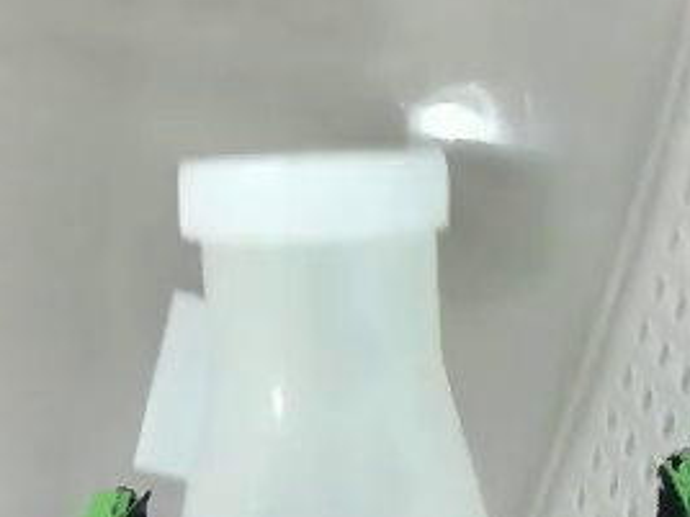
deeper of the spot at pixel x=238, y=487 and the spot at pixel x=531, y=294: the spot at pixel x=531, y=294
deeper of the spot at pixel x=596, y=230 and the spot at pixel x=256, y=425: the spot at pixel x=596, y=230
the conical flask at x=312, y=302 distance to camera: 16 cm
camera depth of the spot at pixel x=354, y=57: 20 cm
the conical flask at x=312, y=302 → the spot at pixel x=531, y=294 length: 8 cm
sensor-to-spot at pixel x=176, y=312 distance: 22 cm
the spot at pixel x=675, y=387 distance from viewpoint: 20 cm
